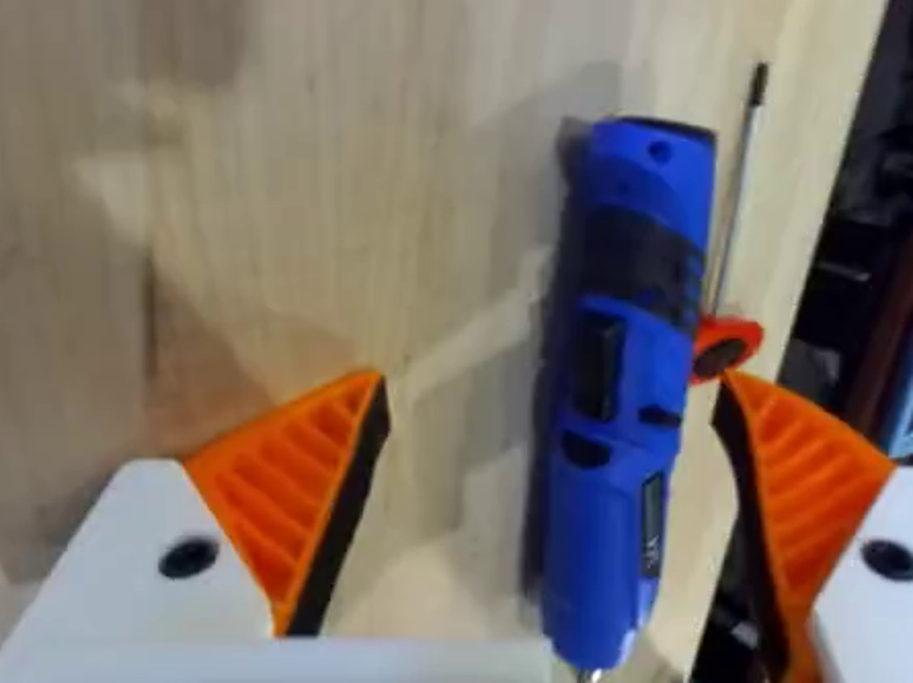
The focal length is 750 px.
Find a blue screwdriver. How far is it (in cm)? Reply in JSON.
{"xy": [645, 165], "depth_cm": 19.5}
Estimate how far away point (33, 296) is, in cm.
13.4
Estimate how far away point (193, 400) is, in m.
0.163
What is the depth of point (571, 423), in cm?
22.4
